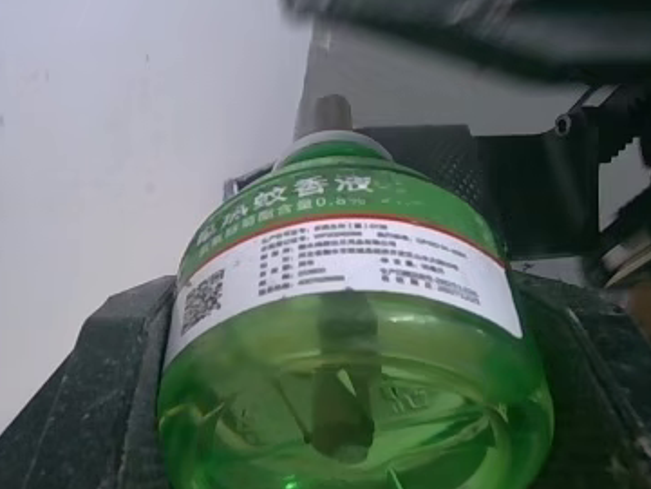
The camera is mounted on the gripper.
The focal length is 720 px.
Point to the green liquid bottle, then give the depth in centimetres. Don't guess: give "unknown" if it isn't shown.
x=353, y=354, 7 centimeters
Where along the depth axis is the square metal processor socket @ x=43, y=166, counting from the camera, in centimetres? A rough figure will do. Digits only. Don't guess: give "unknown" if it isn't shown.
unknown
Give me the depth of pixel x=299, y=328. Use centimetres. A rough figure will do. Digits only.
7
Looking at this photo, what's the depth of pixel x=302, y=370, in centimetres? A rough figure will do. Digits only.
7
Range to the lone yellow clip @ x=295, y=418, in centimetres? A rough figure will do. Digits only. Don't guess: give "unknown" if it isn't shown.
unknown
